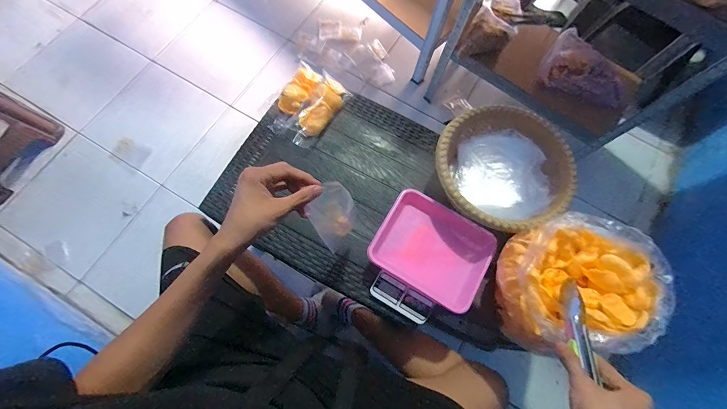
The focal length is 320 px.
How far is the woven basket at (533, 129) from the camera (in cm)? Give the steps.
Edge pixels: (435, 168), (577, 169)
Physical size ≈ 30.0 cm
Size in the image = √((577 - 435)² + (169 - 168)²) = 142 px
Distance = focal length · physical size / size in the image = 320 · 30.0 / 142 = 67.6 cm
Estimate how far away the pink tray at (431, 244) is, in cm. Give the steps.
Edge pixels: (382, 221), (482, 279)
Physical size ≈ 24.1 cm
Size in the image = √((482 - 382)² + (279 - 221)²) = 116 px
Distance = focal length · physical size / size in the image = 320 · 24.1 / 116 = 66.5 cm
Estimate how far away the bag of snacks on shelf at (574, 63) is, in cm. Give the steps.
Edge pixels: (538, 64), (621, 94)
Physical size ≈ 27.7 cm
Size in the image = √((621 - 538)² + (94 - 64)²) = 88 px
Distance = focal length · physical size / size in the image = 320 · 27.7 / 88 = 100.7 cm
